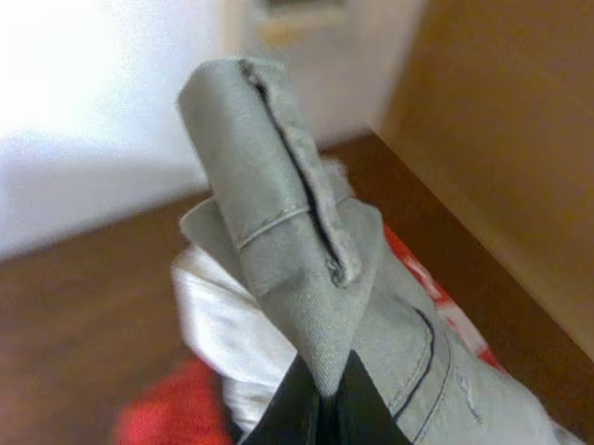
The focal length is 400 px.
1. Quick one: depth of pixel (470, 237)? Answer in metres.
0.466
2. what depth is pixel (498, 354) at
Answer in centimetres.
38.1
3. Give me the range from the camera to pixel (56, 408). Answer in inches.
11.6
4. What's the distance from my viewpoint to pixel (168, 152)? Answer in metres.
0.391
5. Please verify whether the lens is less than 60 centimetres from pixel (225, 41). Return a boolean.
true
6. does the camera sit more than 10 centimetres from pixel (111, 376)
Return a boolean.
true
